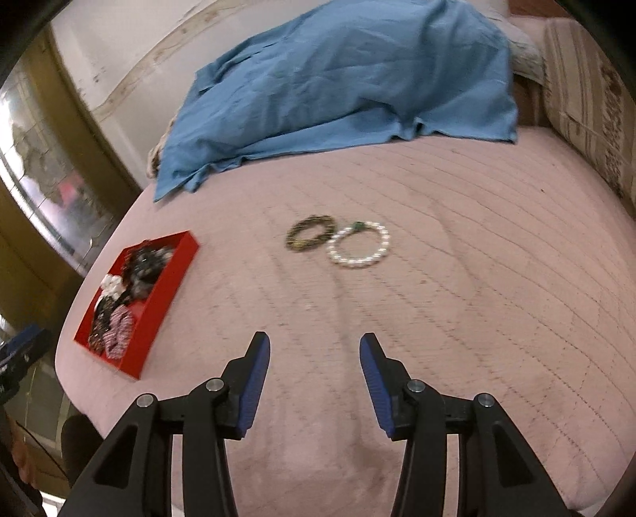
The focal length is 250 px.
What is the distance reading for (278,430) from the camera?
16.4cm

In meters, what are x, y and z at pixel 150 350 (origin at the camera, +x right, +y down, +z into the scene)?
(-0.215, 0.102, 0.257)

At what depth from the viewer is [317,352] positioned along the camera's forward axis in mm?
201

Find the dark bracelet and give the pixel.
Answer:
(310, 238)

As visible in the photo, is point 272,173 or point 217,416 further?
point 272,173

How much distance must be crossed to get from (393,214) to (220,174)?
47.9cm

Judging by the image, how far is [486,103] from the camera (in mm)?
304

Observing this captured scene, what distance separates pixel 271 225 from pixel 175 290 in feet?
0.558

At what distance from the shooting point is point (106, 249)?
601 mm

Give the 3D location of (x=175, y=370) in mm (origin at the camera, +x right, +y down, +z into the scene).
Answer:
(-156, 110, 228)

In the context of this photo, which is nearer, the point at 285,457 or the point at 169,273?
the point at 285,457

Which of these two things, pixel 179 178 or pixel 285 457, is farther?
pixel 179 178

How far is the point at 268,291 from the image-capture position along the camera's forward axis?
0.264 metres

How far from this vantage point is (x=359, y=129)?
43.8 centimetres

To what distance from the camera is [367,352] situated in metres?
0.104

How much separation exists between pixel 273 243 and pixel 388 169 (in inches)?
8.21

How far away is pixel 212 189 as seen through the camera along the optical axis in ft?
1.672

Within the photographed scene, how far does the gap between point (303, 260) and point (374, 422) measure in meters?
0.186
